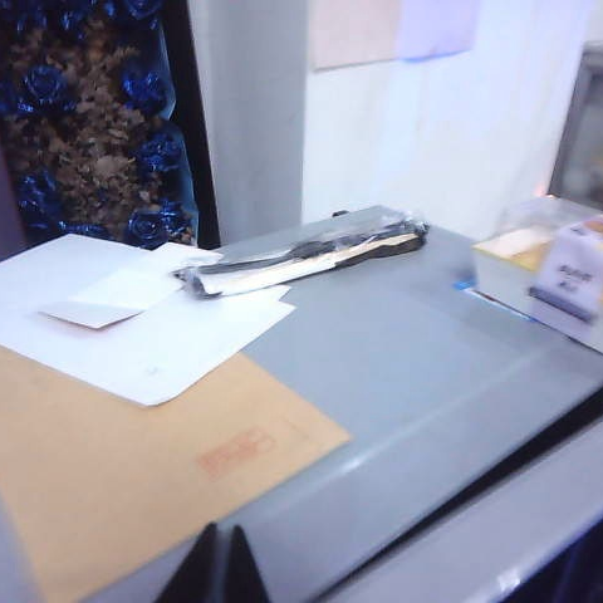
1. What is the distance that the fingertips are from the brown envelope at x=104, y=457?
[A] 0.391 m [B] 0.182 m [C] 0.841 m [D] 0.084 m
B
